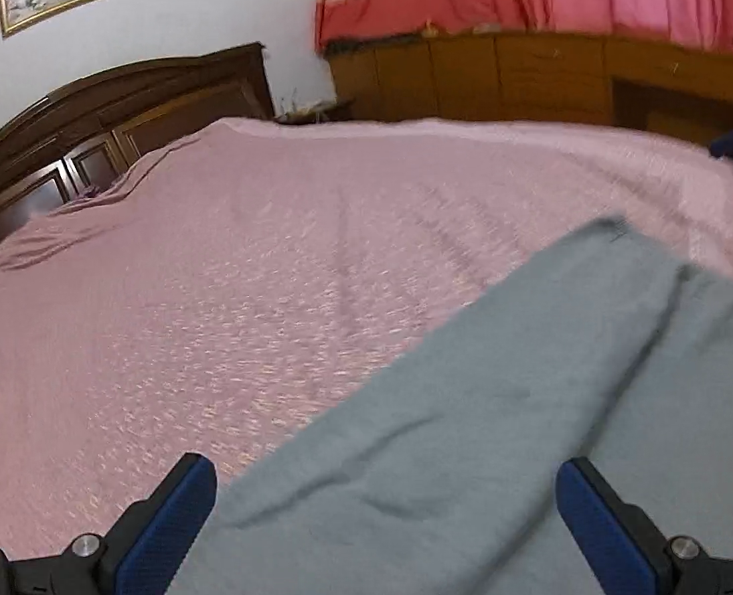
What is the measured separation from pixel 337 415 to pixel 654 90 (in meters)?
2.058

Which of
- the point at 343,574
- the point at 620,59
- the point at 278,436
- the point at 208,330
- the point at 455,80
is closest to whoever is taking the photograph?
the point at 343,574

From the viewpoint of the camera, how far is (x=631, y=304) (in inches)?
12.97

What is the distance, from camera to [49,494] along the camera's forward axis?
0.306 metres

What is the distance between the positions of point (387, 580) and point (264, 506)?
0.103m

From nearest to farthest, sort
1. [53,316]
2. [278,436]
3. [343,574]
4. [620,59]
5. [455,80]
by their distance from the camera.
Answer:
[343,574]
[278,436]
[53,316]
[620,59]
[455,80]

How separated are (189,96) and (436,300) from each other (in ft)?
7.416

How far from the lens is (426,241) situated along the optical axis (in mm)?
549

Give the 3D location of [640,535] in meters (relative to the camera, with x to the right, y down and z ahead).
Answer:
(0.056, 0.047, 0.060)

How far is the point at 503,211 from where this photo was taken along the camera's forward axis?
59.0 cm

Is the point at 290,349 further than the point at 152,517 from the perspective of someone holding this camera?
Yes

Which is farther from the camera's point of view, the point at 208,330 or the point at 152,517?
the point at 208,330

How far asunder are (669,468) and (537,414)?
0.112 metres

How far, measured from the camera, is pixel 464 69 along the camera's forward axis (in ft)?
6.905

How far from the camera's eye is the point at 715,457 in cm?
21.2

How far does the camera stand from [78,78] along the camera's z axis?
61.91 inches

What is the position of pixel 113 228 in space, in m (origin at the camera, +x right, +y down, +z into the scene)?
(-0.765, -0.225, 1.076)

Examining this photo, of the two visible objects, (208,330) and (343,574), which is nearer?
(343,574)

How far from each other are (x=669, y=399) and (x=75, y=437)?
0.599 m

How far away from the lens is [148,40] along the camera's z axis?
1.790m

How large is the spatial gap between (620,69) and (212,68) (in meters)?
2.216

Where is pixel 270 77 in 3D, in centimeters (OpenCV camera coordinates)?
(-65.2, -149.7, 247.3)

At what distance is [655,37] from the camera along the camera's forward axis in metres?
1.288
